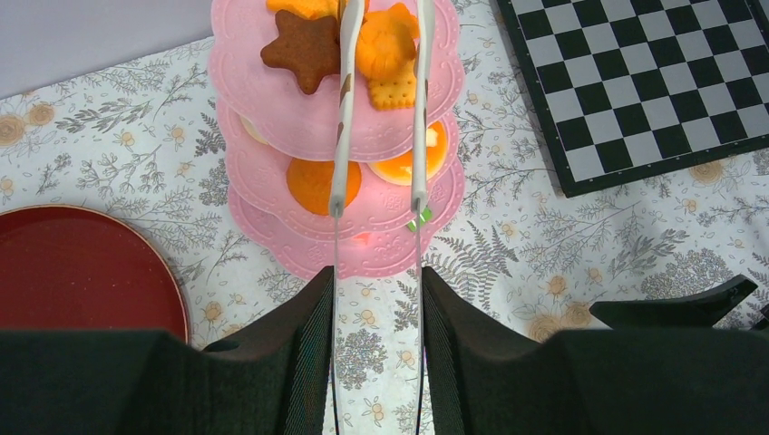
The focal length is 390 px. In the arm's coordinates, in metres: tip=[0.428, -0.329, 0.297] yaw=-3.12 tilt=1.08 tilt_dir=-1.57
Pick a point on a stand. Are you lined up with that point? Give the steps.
Stand: pixel (272, 90)
Going straight down, the gripper lands at: (372, 292)
Offset right in the image ≈ -0.062 m
Offset up in the image ≈ 0.108 m
Image right, in the arm's axes = (cos(yaw), sin(yaw)) = (cos(-3.12), sin(-3.12)) = (-1.000, -0.022)
Image up, in the arm's axes = (-sin(yaw), cos(yaw)) = (0.022, -1.000)
Move = offset right × image right + offset up × image up = -0.062 × (-1.000, -0.022) + 0.108 × (0.022, -1.000) = (0.064, -0.107) m
New position = tip + move = (0.428, -0.329) + (0.064, -0.107) = (0.492, -0.436) m
Distance to move = √(0.064² + (-0.107)²) = 0.125 m
Lined up (within 0.02 m)? 0.125 ≥ 0.02, so no
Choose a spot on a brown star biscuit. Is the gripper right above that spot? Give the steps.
Brown star biscuit: pixel (304, 50)
Going straight down, the gripper lands at: (372, 292)
Offset right in the image ≈ -0.043 m
Offset up in the image ≈ 0.130 m
Image right, in the arm's axes = (cos(yaw), sin(yaw)) = (cos(-3.12), sin(-3.12)) = (-1.000, -0.022)
Image up, in the arm's axes = (-sin(yaw), cos(yaw)) = (0.022, -1.000)
Move = offset right × image right + offset up × image up = -0.043 × (-1.000, -0.022) + 0.130 × (0.022, -1.000) = (0.046, -0.129) m
New position = tip + move = (0.428, -0.329) + (0.046, -0.129) = (0.474, -0.458) m
Distance to move = √(0.046² + (-0.129)²) = 0.137 m
Lined up (within 0.02 m)? 0.137 ≥ 0.02, so no
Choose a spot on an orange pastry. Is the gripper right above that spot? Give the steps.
Orange pastry: pixel (384, 41)
Going straight down, the gripper lands at: (372, 292)
Offset right in the image ≈ 0.003 m
Offset up in the image ≈ 0.134 m
Image right, in the arm's axes = (cos(yaw), sin(yaw)) = (cos(-3.12), sin(-3.12)) = (-1.000, -0.022)
Image up, in the arm's axes = (-sin(yaw), cos(yaw)) = (0.022, -1.000)
Move = offset right × image right + offset up × image up = 0.003 × (-1.000, -0.022) + 0.134 × (0.022, -1.000) = (0.000, -0.134) m
New position = tip + move = (0.428, -0.329) + (0.000, -0.134) = (0.428, -0.463) m
Distance to move = √(0.000² + (-0.134)²) = 0.134 m
Lined up (within 0.02 m)? 0.134 ≥ 0.02, so no
